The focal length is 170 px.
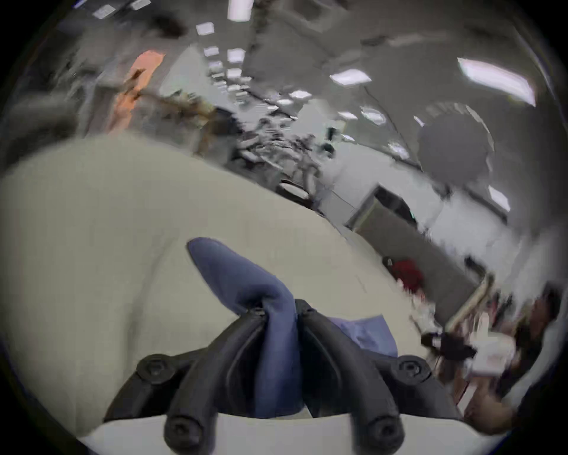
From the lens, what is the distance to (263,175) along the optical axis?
145.64 inches

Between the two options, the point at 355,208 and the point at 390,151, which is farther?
the point at 390,151

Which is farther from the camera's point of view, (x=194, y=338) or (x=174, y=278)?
(x=174, y=278)

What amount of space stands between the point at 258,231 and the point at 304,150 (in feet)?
7.008

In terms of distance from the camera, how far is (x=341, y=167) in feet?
11.238

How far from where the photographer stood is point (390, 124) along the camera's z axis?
5.855 m

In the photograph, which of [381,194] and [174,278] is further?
[381,194]

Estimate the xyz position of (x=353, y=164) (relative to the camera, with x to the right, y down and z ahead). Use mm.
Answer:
(1452, -1328, 3156)

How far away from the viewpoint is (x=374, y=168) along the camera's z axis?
2729 mm

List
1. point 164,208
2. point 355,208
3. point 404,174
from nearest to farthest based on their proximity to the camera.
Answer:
point 164,208 < point 355,208 < point 404,174

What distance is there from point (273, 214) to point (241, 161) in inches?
125.20

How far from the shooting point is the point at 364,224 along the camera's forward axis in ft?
4.624

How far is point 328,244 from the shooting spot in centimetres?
77.6

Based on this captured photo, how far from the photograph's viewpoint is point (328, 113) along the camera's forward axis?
501.5 centimetres

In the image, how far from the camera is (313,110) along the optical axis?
16.184ft

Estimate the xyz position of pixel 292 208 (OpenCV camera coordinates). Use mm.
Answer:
(50, -113, 990)

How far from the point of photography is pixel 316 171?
8.787 feet

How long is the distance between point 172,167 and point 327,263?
0.729 metres

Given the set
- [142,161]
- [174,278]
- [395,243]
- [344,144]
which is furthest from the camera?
[344,144]

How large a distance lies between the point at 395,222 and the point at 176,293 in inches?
55.26

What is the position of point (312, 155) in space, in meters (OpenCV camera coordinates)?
(0.418, -1.075, 2.344)

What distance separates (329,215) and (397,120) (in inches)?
243.38

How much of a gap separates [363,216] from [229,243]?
1.381 metres
